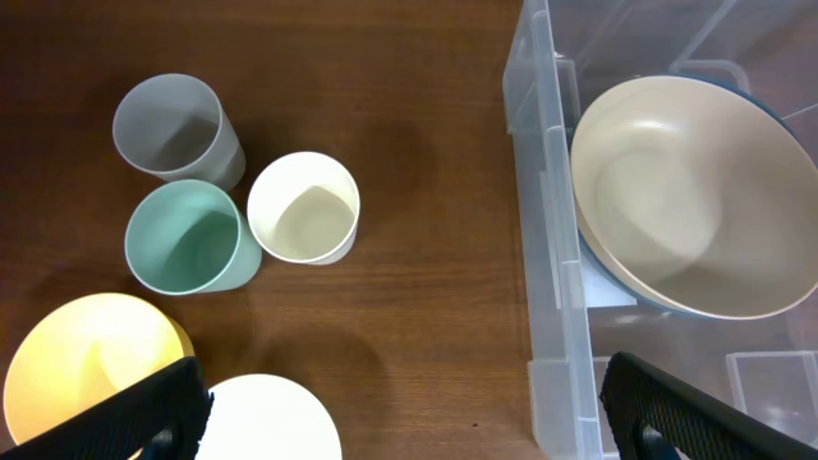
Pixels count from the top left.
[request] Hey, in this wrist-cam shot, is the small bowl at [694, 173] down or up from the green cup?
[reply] up
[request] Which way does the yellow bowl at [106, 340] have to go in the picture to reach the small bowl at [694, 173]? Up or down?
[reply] up
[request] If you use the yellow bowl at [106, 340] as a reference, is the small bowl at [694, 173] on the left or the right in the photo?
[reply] right
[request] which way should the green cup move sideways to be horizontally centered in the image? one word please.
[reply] right
